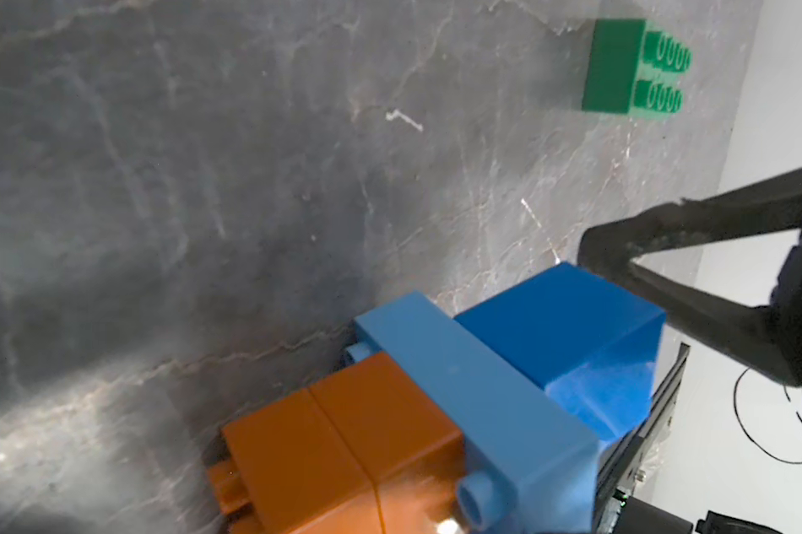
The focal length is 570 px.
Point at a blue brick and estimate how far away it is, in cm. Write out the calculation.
Pixel: (571, 327)
Edge pixels: (520, 283), (650, 391)
Apparent size = √((650 − 520)² + (391 − 283)²) = 169 px
True size ≈ 3.9 cm
Depth = focal length × true size ÷ apparent size = 570 × 3.9 ÷ 169 = 13.2 cm
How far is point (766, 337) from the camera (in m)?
0.170
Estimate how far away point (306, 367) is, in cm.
13.1
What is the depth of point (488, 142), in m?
0.174
